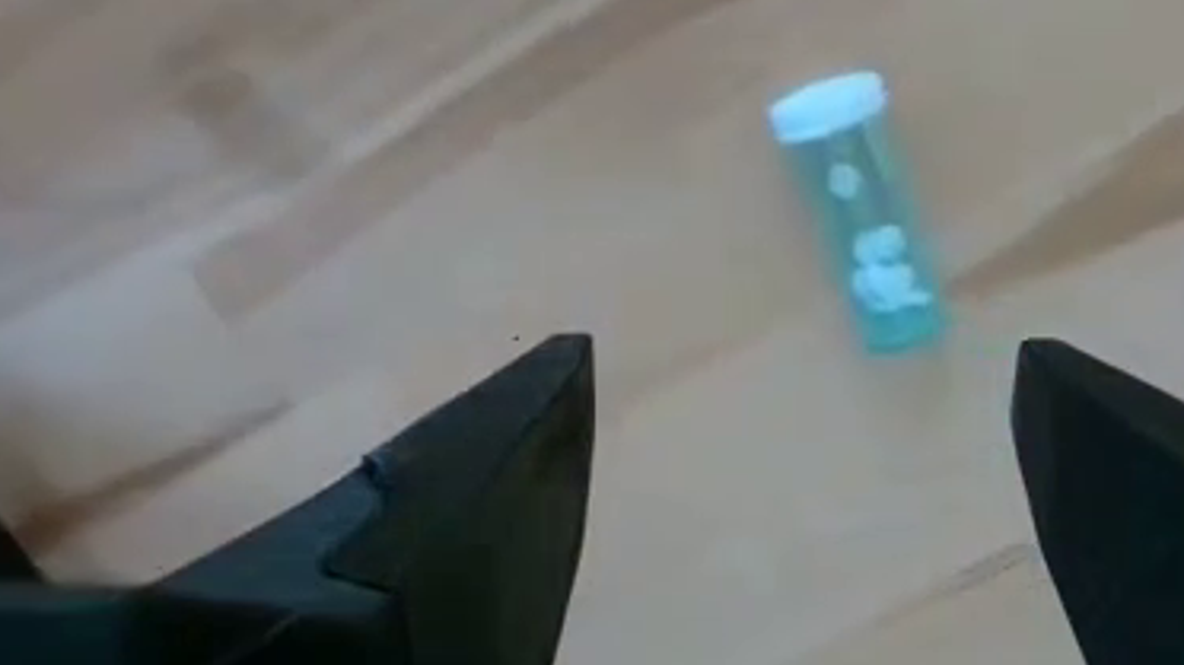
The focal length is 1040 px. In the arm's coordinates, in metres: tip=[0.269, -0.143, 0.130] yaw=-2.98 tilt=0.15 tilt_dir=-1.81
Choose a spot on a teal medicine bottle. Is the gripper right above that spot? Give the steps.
Teal medicine bottle: pixel (832, 122)
Going straight down, the gripper lands at: (738, 160)
Error right in the image ≈ 0.020 m
Error up in the image ≈ 0.011 m
Image right, in the arm's axes = (cos(yaw), sin(yaw)) = (cos(-2.98), sin(-2.98)) = (-0.987, -0.161)
Image up, in the arm's axes = (-sin(yaw), cos(yaw)) = (0.161, -0.987)
Move = error right × image right + error up × image up = 0.020 × (-0.987, -0.161) + 0.011 × (0.161, -0.987) = (-0.018, -0.014) m
New position = tip + move = (0.269, -0.143) + (-0.018, -0.014) = (0.251, -0.157) m
Length of the move = √((-0.018)² + (-0.014)²) = 0.023 m
Lined up (within 0.02 m)? 0.023 ≥ 0.02, so no
